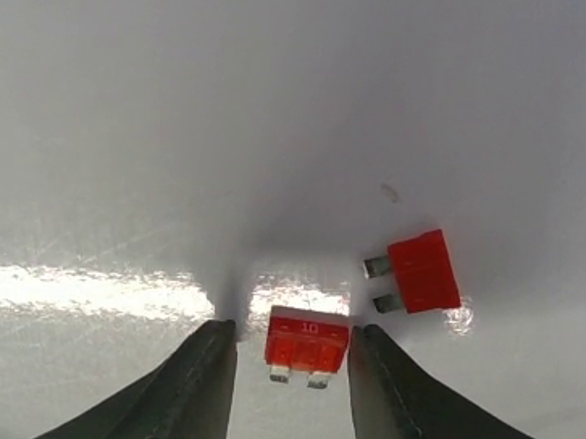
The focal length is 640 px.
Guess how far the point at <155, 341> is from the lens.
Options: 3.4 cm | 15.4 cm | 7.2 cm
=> 15.4 cm
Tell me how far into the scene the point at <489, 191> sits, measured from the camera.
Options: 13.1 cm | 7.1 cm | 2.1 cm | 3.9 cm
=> 13.1 cm
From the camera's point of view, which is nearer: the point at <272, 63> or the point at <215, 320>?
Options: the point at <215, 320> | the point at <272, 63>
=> the point at <272, 63>
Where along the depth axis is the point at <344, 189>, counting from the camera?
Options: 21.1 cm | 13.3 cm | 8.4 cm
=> 13.3 cm
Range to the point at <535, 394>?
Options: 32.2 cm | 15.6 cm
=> 15.6 cm
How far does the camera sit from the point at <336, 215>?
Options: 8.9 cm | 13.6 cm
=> 13.6 cm
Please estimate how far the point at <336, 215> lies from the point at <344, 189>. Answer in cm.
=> 0.6 cm
